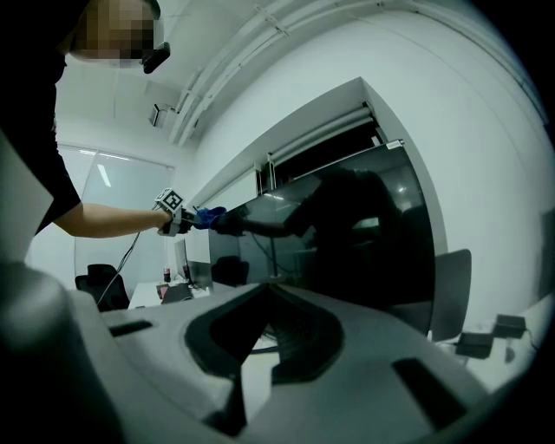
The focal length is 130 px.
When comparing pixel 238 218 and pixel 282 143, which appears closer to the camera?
pixel 238 218

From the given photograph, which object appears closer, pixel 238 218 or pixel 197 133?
pixel 238 218

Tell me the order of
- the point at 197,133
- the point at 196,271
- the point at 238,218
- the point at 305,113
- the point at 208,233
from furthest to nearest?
the point at 197,133
the point at 196,271
the point at 305,113
the point at 208,233
the point at 238,218

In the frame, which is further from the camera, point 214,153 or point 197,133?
point 197,133

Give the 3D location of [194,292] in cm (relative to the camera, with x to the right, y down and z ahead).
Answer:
(-61.6, 57.2, 88.7)

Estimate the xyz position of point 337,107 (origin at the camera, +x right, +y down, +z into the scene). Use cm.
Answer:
(35.8, -62.0, 53.3)

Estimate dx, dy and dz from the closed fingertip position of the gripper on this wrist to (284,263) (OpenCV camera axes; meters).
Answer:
(0.033, 0.031, 0.147)

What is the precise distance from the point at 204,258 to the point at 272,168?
1271 mm

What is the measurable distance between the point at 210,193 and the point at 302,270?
1.471 metres

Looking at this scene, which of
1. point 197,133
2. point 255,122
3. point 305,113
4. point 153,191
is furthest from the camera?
point 197,133

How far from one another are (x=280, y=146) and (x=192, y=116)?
143.1cm

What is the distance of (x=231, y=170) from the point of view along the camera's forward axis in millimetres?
1051

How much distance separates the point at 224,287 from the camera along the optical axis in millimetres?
401

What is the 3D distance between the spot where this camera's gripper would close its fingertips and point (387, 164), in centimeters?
22.8

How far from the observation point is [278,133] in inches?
28.82

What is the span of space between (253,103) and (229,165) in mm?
585

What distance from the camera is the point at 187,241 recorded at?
1.601 meters

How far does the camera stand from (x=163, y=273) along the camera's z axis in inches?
50.47

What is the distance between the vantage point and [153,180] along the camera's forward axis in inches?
53.73

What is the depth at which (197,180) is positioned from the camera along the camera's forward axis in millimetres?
1462

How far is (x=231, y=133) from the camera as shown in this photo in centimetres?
102.7

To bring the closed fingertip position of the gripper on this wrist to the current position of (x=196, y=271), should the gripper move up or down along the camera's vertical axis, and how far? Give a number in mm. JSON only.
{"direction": "down", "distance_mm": 407}

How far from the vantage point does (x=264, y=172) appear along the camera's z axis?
1.020 metres

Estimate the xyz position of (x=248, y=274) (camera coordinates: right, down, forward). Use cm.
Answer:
(-6.0, 13.7, 32.2)

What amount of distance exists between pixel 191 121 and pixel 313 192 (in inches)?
80.53

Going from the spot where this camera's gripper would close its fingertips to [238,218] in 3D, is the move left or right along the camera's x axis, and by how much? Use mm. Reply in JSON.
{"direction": "left", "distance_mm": 88}

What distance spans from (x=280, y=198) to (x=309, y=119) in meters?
0.674
